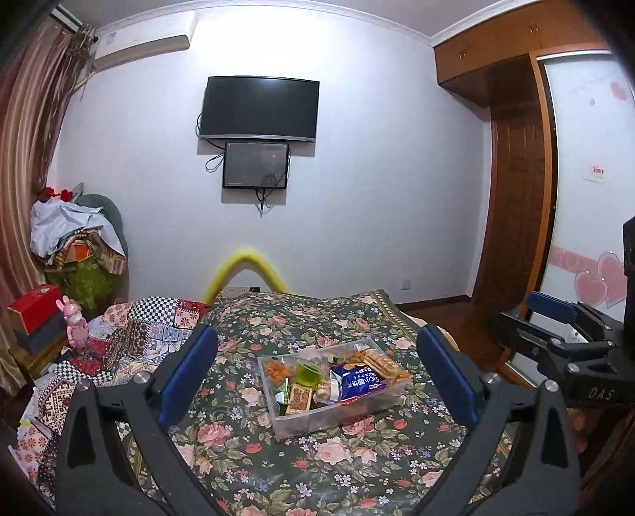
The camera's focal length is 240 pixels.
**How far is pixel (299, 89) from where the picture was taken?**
129.0 cm

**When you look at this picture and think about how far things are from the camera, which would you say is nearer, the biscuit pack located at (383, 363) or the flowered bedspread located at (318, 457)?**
the flowered bedspread

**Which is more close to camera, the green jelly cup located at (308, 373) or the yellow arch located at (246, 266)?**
the green jelly cup

